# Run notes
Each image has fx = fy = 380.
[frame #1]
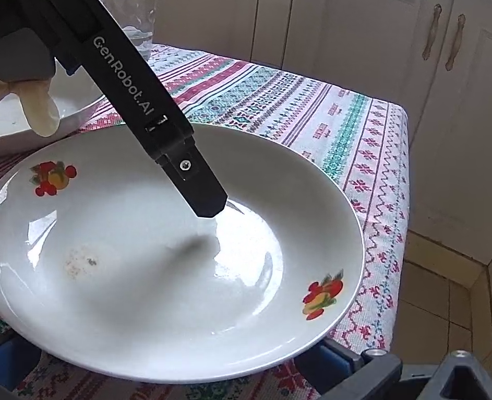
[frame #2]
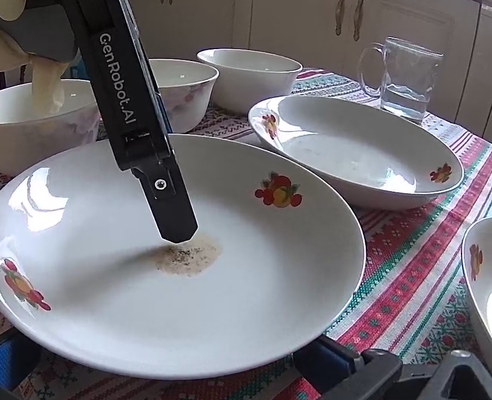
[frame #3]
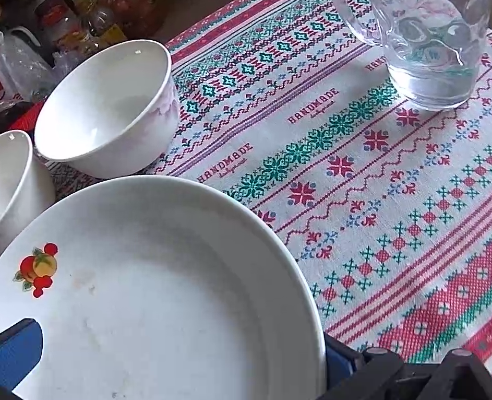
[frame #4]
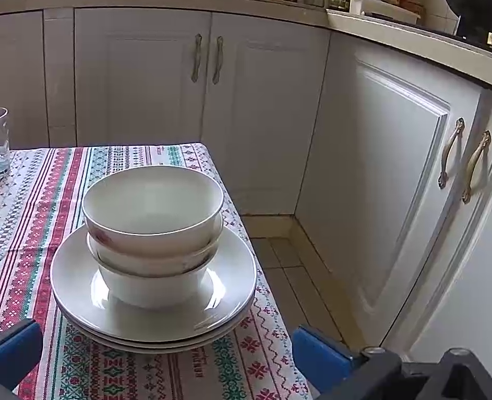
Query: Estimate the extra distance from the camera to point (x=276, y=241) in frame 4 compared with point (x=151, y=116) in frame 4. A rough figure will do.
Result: Something like 0.32 m.
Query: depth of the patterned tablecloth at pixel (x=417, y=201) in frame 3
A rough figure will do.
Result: Approximately 0.20 m.
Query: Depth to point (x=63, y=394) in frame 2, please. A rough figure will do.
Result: That's 0.12 m.
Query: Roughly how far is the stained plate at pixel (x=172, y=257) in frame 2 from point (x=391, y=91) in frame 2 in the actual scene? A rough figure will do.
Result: It's about 0.40 m.
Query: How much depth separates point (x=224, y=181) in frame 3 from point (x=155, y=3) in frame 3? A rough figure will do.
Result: By about 1.12 m.
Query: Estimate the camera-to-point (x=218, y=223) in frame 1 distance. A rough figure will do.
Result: 0.20 m, roughly.
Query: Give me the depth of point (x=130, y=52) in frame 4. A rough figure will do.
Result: 1.01 m from the camera.
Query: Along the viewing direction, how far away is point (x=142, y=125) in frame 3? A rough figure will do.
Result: The camera is 0.22 m from point (x=142, y=125) in frame 3.
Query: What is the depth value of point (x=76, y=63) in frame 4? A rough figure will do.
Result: 0.98 m from the camera.
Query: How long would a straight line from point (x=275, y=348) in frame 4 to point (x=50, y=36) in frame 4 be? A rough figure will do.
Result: Roughly 1.00 m in a straight line.
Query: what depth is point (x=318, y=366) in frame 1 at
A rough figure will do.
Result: Its depth is about 0.11 m.
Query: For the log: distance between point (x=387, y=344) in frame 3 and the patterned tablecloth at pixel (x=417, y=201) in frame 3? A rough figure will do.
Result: It's about 0.08 m.
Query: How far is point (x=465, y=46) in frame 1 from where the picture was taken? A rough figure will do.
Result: Looks like 0.77 m.
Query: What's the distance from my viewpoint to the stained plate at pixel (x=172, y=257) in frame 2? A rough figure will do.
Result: Somewhere near 0.18 m.
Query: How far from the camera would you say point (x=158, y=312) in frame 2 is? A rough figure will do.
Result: Around 0.15 m.
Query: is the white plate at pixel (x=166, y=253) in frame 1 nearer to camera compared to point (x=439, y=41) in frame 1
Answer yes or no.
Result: Yes.
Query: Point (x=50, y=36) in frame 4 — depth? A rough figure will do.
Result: I'd estimate 0.92 m.
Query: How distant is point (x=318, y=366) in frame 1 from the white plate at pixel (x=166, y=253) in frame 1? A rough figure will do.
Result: Estimated: 0.09 m.
